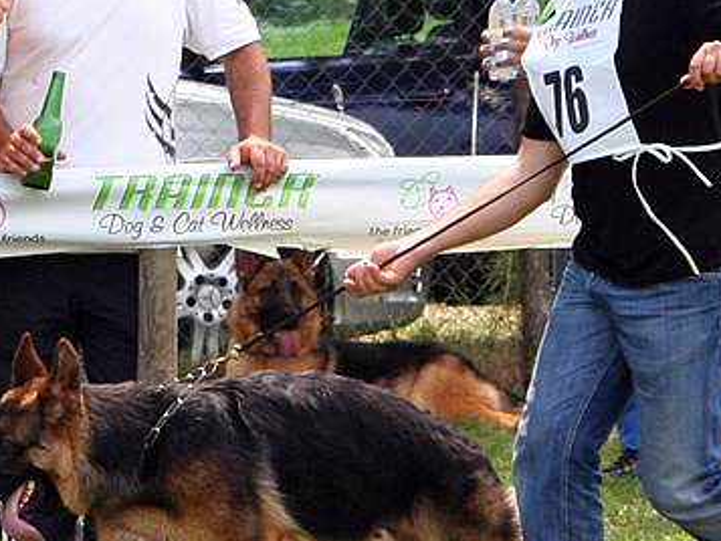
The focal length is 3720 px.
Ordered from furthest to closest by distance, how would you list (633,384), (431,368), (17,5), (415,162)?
(431,368) > (415,162) > (17,5) > (633,384)

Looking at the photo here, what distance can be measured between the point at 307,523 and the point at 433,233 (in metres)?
0.84

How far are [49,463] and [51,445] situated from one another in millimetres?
46

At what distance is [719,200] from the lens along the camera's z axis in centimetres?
780

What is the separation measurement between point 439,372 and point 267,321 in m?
1.09

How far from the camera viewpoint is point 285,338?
14.5m

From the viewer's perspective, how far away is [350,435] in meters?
8.96

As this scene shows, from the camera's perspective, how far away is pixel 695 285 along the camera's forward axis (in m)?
7.73

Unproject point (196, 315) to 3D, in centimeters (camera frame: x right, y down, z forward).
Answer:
(-71, 20, 1611)

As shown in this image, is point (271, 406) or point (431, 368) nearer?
point (271, 406)

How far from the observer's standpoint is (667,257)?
7735mm

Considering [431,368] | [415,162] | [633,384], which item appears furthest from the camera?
[431,368]

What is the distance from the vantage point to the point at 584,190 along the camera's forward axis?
805cm

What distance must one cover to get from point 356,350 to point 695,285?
7.88 meters

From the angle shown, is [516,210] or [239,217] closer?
[516,210]

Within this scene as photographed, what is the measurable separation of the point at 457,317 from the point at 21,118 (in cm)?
805

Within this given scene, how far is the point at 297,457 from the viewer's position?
8890 mm

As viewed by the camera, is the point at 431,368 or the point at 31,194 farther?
the point at 431,368

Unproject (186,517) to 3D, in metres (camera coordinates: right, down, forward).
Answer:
(-0.41, 0.58, 8.73)

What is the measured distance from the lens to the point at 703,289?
7.74 m

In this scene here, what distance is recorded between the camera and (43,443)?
28.5 feet

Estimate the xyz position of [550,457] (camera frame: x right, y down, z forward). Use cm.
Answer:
(42, 41, 814)

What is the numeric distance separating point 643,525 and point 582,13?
440cm
